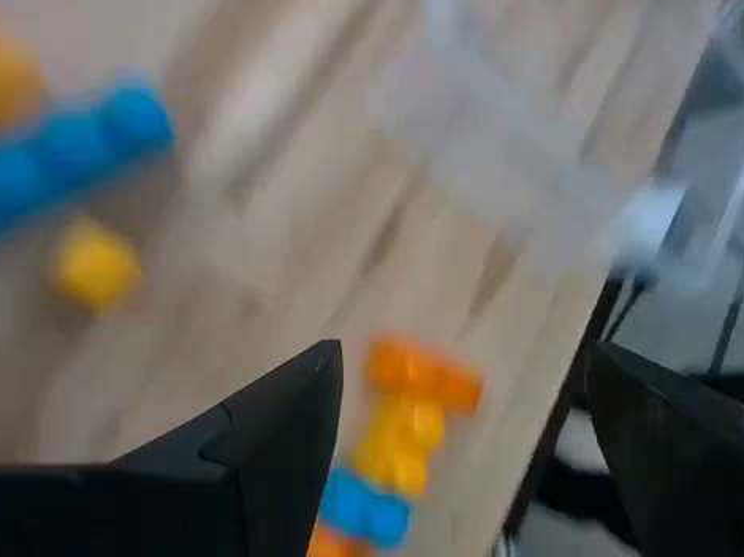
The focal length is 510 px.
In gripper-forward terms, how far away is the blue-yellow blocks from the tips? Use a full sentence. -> For the fingertips to be even with the blue-yellow blocks, the arm must advance 0.143 meters.
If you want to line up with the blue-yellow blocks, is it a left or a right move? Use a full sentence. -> With the gripper as reference, the blue-yellow blocks sits to the left.
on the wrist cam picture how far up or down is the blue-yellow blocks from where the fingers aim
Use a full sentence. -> To bring the jaws onto the blue-yellow blocks vertically in the wrist view, the gripper should travel 0.032 meters up.
